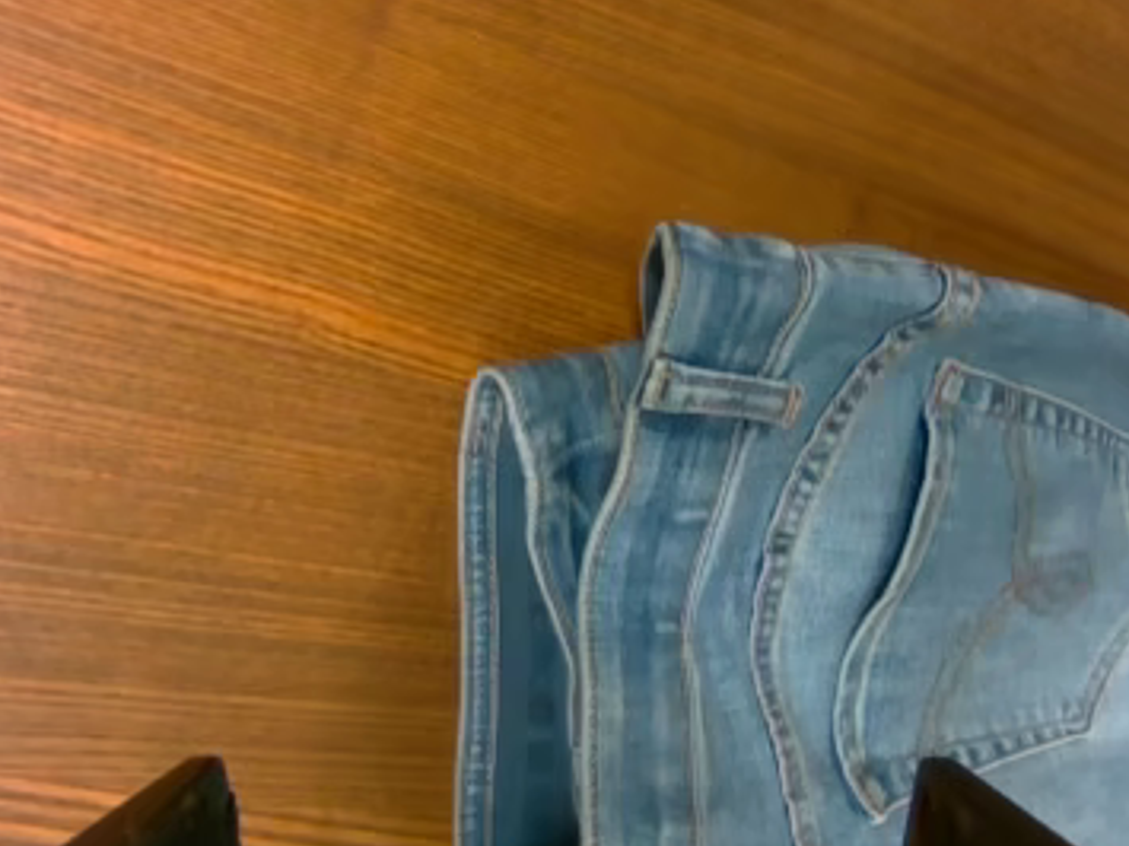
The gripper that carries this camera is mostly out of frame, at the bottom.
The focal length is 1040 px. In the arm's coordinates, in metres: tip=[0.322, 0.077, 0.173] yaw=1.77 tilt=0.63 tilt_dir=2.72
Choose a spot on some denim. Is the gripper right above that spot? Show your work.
Denim: at (901, 520)
Where the gripper would land: (294, 596)
Gap right in the picture ≈ 0.182 m
Gap up in the picture ≈ 0.020 m
Picture right, in the arm's axes = (cos(yaw), sin(yaw)) = (cos(1.77), sin(1.77)) = (-0.198, 0.980)
Picture up, in the arm's axes = (-sin(yaw), cos(yaw)) = (-0.980, -0.198)
Move = gap right * picture right + gap up * picture up = 0.182 * (-0.198, 0.980) + 0.020 * (-0.980, -0.198) = (-0.056, 0.174) m
New position = tip + move = (0.322, 0.077) + (-0.056, 0.174) = (0.266, 0.251) m
Distance to move = sqrt((-0.056)^2 + 0.174^2) = 0.183 m
Lined up (within 0.02 m)? 0.183 >= 0.02, so no
